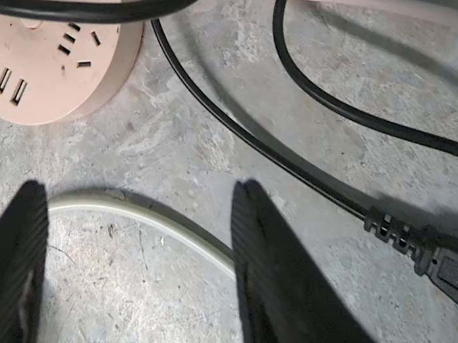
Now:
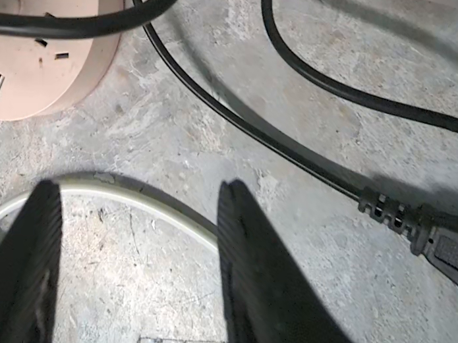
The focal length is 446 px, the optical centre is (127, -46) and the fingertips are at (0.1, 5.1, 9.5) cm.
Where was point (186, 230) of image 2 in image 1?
[194, 248]
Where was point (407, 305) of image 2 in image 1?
[410, 326]
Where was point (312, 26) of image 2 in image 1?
[319, 50]
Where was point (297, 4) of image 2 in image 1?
[305, 29]
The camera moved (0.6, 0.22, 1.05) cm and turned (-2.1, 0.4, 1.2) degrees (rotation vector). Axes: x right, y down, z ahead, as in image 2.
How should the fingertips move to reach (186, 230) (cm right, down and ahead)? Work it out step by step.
Match in image 1: (194, 248)
Lens distortion: small
Without the rotation = (194, 248) rotated by (2.1, -0.4, -1.2) degrees = (195, 223)
Parallax in x = 195 - 186 = 9 px, too small to triangulate
Depth by eye ≈ 20.6 cm
Right of the camera ≈ 2.7 cm
Down from the camera ≈ 11.9 cm
Offset = (right, down, depth) - fingertips = (2.7, 11.9, 20.6) - (0.1, 5.1, 9.5) = (2.6, 6.8, 11.1) cm
Would the fingertips close on that exact spot? no
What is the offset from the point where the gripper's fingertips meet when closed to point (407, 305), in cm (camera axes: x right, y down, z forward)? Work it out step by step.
Match in image 1: (410, 326)
Lens distortion: small, but non-square pixels can throw off triangulation
Depth by eye ≈ 17.6 cm
Right of the camera ≈ 11.0 cm
Down from the camera ≈ 13.0 cm
Offset = (right, down, depth) - fingertips = (11.0, 13.0, 17.6) - (0.1, 5.1, 9.5) = (10.9, 7.9, 8.1) cm
Would the fingertips close on that exact spot? no
